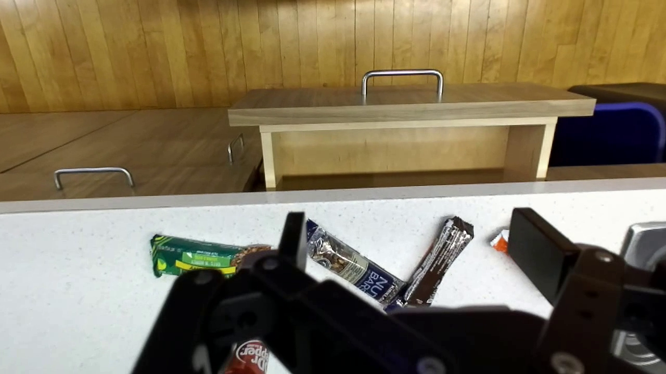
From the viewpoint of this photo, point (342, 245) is 0.445 m away.
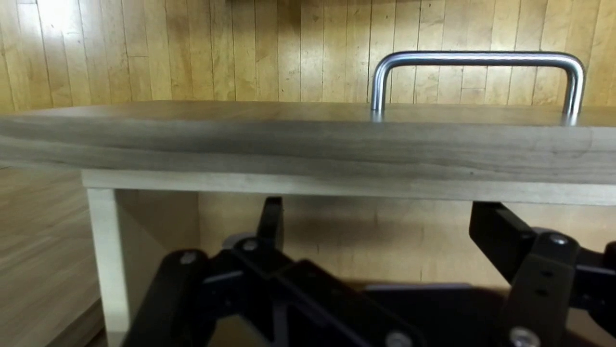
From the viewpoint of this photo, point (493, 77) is 0.872 m away.
